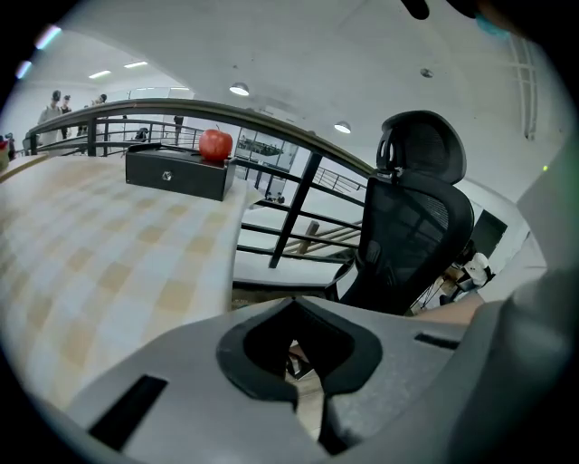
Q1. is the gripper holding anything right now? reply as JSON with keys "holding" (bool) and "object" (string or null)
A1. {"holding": false, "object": null}

Q2. The red apple located at 214,143 vs the spot located at 412,227, which is nearer the lens?
A2. The red apple

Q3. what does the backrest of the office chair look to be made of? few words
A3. black mesh fabric

Q4. When you look at this picture and think about how far things are from the camera, which would you say is nearer, the spot at 387,148 or the spot at 177,193?
A4. The spot at 177,193

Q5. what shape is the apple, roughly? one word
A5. round

Q6. Depth reading at the spot at 344,154?
A6. 65.0 centimetres

Q7. In terms of depth, which comes first from the camera: the spot at 403,313 or the black box located at 176,170?
A7. The black box located at 176,170

